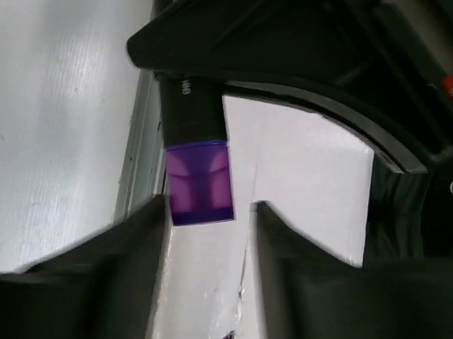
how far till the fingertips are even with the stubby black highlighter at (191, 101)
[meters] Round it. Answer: The stubby black highlighter at (191, 101): 0.03 meters.
